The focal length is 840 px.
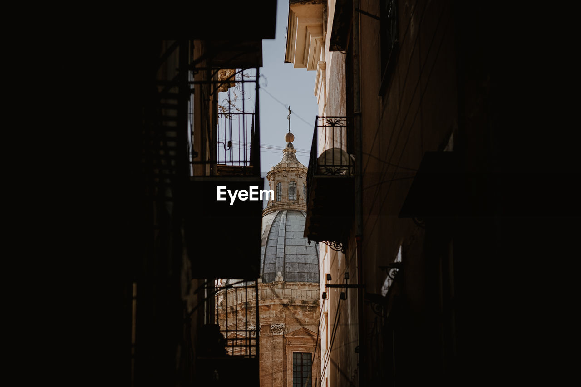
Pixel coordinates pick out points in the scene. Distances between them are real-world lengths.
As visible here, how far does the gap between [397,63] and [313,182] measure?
4438mm

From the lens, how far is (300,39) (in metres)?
21.8

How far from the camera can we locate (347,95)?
14.5 metres

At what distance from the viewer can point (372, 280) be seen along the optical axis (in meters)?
11.3

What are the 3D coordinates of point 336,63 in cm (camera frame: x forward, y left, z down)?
(1747, -95, -271)

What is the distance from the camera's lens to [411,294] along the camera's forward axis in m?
7.91

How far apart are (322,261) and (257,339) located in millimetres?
12224

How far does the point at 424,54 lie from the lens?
732cm

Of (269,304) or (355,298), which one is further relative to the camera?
(269,304)

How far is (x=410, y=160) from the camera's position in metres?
7.97

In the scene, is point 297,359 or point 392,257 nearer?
point 392,257

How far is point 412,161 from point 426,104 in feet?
2.76

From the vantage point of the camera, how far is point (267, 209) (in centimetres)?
6494

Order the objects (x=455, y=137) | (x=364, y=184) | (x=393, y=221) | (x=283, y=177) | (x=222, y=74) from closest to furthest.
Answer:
(x=455, y=137)
(x=393, y=221)
(x=364, y=184)
(x=222, y=74)
(x=283, y=177)

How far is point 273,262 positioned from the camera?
61812 millimetres

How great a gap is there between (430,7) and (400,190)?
6.89 ft

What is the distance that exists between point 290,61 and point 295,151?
4047 centimetres

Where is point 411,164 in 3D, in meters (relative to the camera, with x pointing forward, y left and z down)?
(7.93, -1.14, -0.28)

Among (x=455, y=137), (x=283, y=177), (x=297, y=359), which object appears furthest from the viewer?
(x=283, y=177)

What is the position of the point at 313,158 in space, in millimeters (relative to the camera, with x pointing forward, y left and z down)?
(14016, -392, -593)

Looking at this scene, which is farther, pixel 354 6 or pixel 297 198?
pixel 297 198

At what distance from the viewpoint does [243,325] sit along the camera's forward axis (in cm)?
5091

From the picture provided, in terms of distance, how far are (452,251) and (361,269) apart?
636cm
